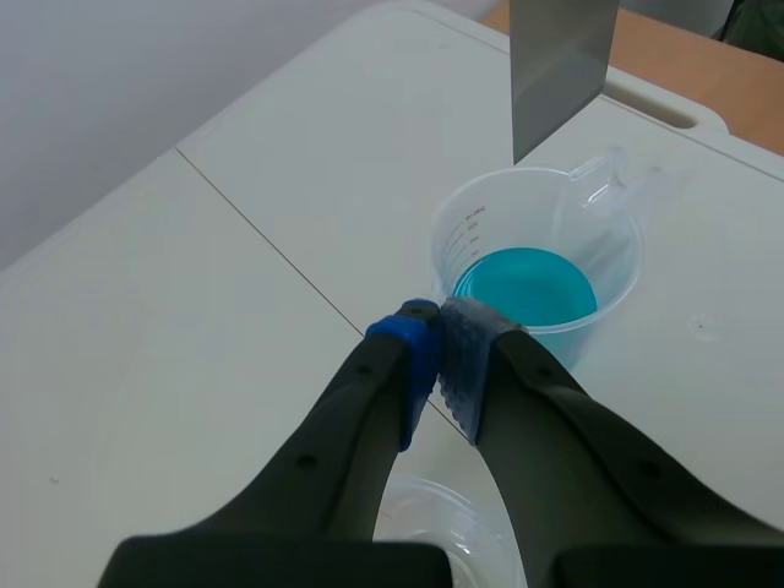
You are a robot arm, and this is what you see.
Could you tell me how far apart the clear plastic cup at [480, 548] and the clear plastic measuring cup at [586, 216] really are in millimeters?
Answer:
approximately 175 mm
